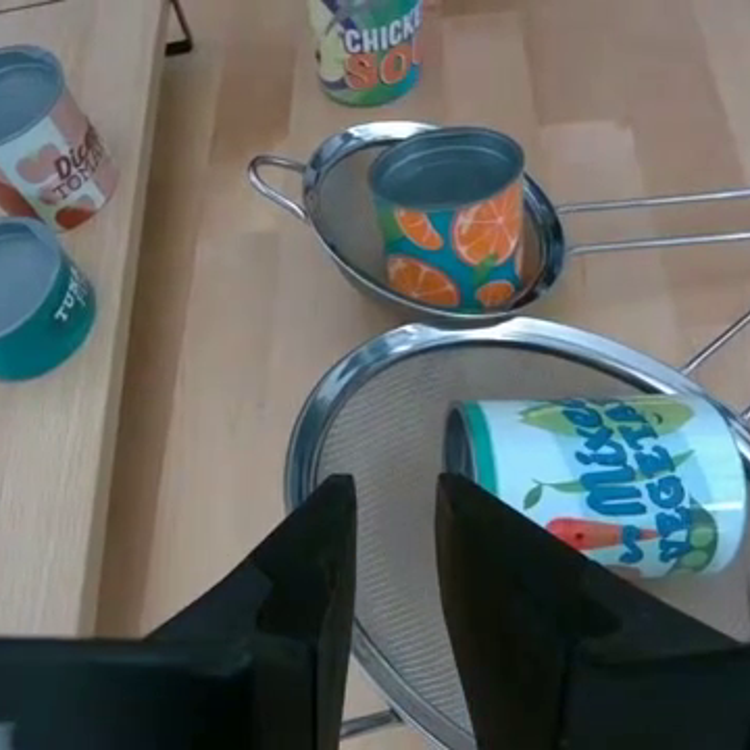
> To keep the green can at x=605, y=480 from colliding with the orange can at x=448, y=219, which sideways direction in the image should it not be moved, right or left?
left
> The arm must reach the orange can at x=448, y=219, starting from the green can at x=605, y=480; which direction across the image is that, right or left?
left
